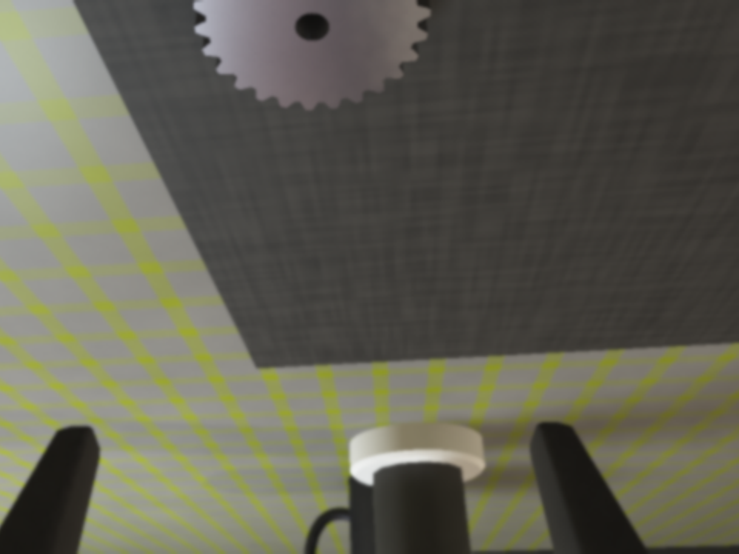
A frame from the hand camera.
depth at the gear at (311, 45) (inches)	6
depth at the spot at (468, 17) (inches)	7
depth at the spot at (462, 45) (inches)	7
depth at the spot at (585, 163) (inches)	9
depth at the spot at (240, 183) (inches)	9
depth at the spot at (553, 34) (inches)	7
